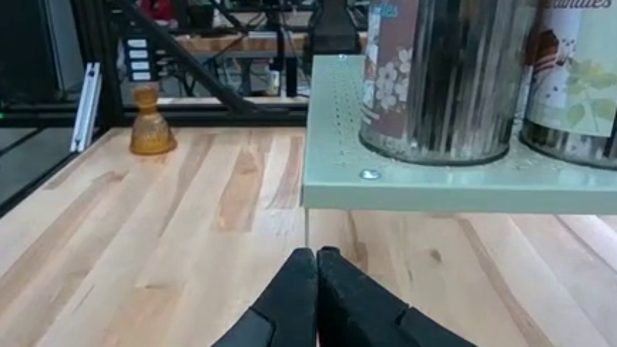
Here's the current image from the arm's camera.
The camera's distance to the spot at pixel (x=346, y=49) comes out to 0.694m.
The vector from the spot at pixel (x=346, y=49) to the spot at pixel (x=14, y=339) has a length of 0.554m.
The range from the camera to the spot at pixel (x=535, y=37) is 0.223m.
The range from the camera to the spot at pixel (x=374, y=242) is 0.440m.
